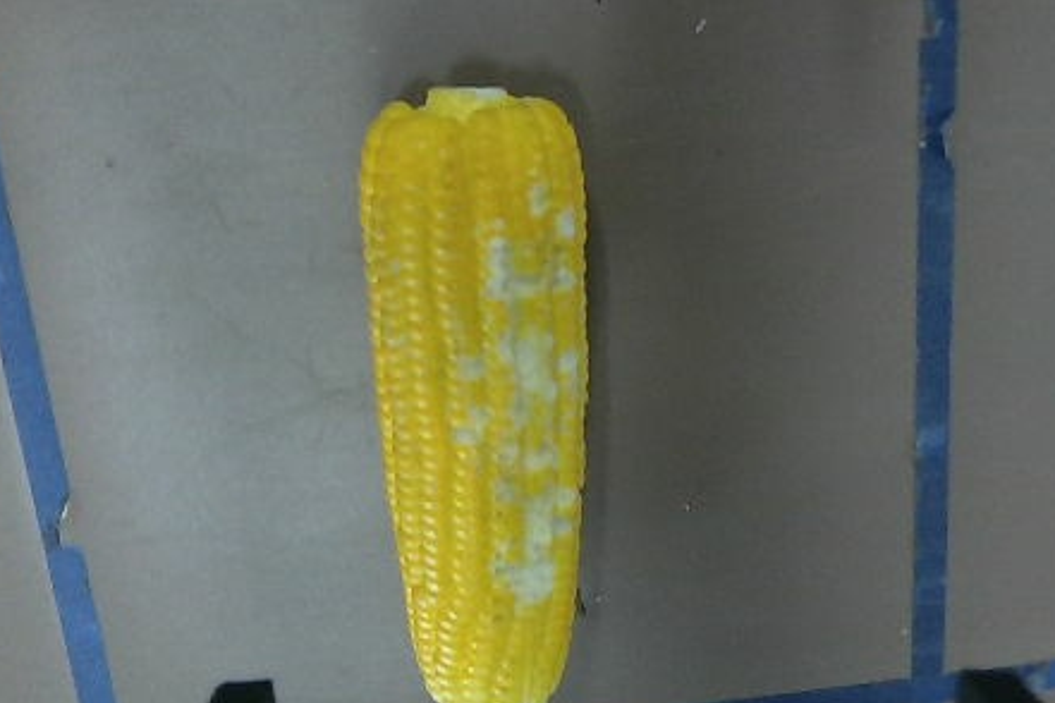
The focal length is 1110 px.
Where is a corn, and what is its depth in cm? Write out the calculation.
Location: (470, 180)
Edge pixels: (384, 437), (583, 434)
Size in pixels = √((583 − 384)² + (437 − 434)²) = 199 px
Real size ≈ 4.6 cm
Depth = focal length × real size / size in pixels = 1110 × 4.6 / 199 = 25.7 cm
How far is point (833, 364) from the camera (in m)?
0.300
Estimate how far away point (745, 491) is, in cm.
30.9
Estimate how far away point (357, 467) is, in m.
0.299
